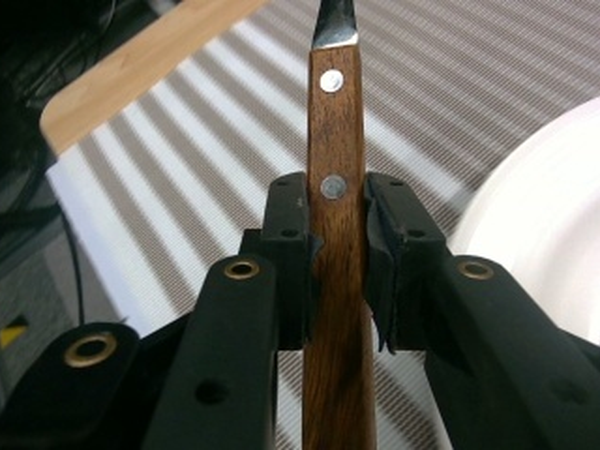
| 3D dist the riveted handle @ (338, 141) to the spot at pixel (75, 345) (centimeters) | 7.3 |
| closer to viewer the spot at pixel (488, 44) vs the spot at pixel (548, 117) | spot at pixel (548, 117) |
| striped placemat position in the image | (195, 141) |
